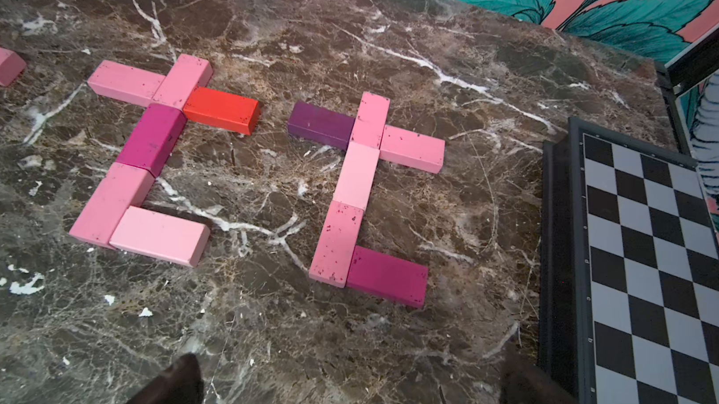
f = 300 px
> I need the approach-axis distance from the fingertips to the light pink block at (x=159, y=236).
About 0.123 meters.
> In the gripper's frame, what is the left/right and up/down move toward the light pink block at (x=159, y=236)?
Left by 0.143 meters and down by 0.035 meters.
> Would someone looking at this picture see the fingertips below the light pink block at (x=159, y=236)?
Yes.
